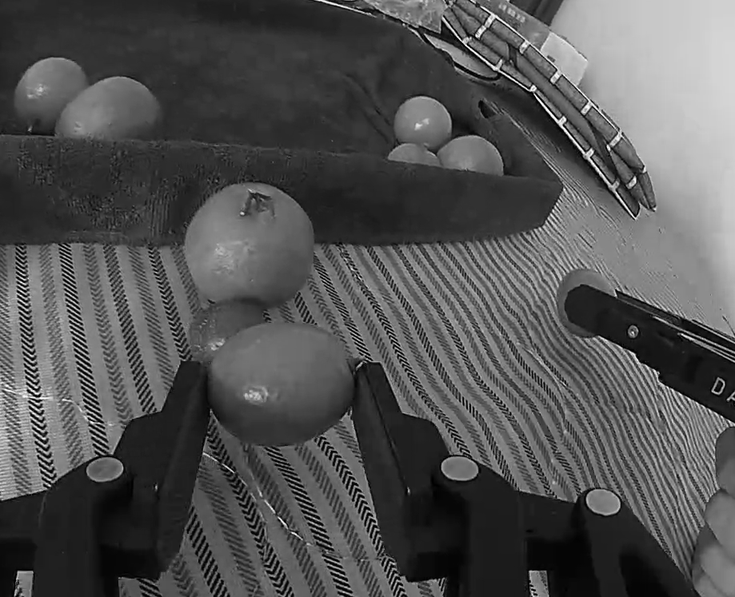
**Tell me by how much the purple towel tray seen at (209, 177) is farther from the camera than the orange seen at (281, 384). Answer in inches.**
About 1.7in further away.

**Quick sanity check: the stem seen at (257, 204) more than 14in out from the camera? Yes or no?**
no

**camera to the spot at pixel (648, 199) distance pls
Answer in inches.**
Its depth is about 17.3in.

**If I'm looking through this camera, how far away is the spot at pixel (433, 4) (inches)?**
15.2in or so.

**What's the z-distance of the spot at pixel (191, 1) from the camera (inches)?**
Approximately 10.4in.

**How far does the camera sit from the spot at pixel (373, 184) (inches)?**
The camera is 7.5in from the spot at pixel (373, 184).

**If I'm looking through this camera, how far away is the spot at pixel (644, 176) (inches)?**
It's about 17.0in away.

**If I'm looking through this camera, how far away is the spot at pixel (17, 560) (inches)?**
2.3in, roughly.

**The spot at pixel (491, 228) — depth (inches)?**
The spot at pixel (491, 228) sits about 10.2in away.

